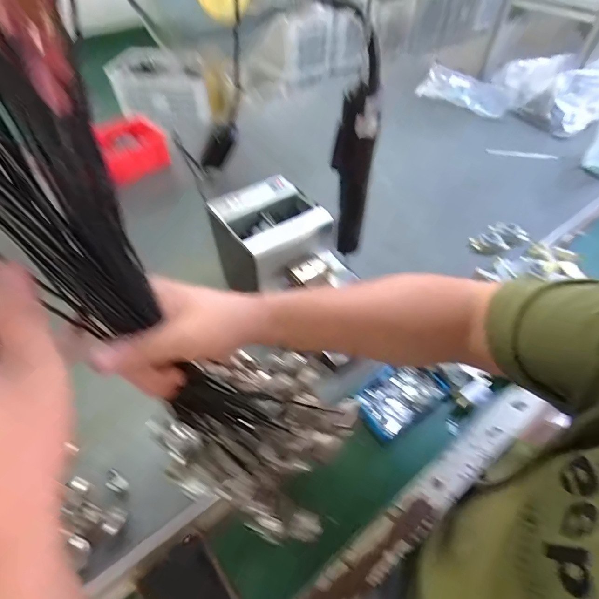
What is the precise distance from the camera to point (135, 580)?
370 millimetres

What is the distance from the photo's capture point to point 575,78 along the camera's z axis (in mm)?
914

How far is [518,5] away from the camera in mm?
960

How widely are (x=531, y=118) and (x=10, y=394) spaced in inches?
43.98

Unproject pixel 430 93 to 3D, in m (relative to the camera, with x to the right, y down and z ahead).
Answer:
(0.337, -0.531, 0.944)

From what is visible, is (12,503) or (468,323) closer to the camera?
(12,503)

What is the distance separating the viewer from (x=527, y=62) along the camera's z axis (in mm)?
1001

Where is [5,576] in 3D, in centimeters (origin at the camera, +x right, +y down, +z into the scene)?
(-11.9, 11.2, 14.8)

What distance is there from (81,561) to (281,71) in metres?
2.193

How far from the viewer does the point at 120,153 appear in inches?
29.78

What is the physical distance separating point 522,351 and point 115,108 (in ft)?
6.997

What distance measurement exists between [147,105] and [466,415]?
1.976 meters

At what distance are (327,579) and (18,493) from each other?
1.093ft

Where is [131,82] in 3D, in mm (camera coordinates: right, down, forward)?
(-796, -1025, 1730)

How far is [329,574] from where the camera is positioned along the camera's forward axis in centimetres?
37.8

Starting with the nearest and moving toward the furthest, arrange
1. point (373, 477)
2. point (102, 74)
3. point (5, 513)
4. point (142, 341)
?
point (5, 513) < point (142, 341) < point (373, 477) < point (102, 74)

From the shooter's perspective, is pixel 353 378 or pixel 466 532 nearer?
pixel 466 532

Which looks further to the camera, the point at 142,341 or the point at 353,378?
the point at 353,378

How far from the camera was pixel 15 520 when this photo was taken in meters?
0.155

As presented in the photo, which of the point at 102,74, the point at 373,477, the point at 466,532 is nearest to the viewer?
the point at 466,532

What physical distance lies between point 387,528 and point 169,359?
32.2 cm

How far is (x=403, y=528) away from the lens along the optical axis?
40.3 cm

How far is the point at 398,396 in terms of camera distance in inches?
19.32
